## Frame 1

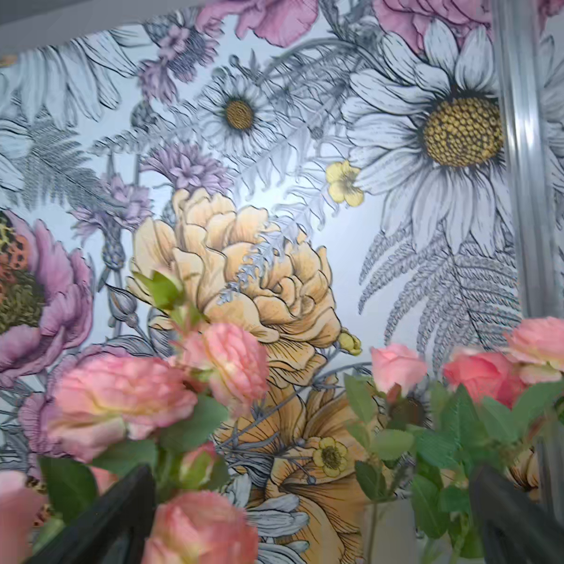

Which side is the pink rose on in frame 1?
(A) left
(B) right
A
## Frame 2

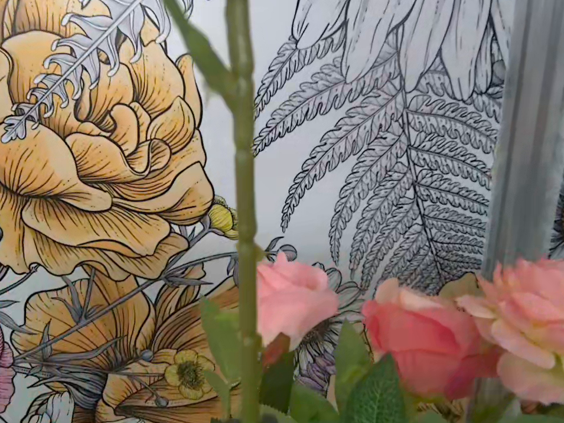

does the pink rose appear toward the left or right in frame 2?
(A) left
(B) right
B
